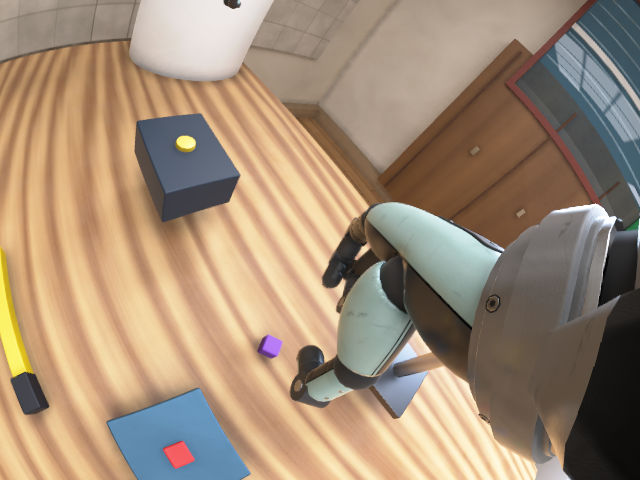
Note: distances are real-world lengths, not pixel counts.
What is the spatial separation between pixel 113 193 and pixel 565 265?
0.401m

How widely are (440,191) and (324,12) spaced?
1462 mm

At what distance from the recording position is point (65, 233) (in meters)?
0.212

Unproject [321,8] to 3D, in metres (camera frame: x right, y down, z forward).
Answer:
(0.009, -1.462, 1.235)

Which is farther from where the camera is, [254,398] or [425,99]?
[425,99]

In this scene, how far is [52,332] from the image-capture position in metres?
0.159

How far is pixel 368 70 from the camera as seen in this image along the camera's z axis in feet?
6.036

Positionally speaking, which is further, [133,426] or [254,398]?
[254,398]

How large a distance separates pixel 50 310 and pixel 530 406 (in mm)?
348

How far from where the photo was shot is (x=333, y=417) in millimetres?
277

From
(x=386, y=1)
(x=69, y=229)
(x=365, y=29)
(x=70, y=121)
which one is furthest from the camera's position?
(x=365, y=29)

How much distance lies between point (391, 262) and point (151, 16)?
25.31 inches

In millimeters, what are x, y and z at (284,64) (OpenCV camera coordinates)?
(-250, -1234, 1581)

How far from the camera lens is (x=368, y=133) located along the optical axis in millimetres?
2059

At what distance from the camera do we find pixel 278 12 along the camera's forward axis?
112.3 cm

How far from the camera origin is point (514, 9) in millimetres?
942

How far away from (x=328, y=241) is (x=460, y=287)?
37.4 cm

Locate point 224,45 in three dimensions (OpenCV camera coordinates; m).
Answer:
(-0.209, -0.425, 0.447)

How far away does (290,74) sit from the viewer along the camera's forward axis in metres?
1.707

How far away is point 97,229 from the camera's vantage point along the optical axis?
0.241 meters

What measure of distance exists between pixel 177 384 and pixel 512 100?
1.926 meters

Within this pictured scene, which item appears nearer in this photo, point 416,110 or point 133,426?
point 133,426

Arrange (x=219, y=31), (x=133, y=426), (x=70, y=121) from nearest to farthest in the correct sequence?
(x=133, y=426) < (x=70, y=121) < (x=219, y=31)
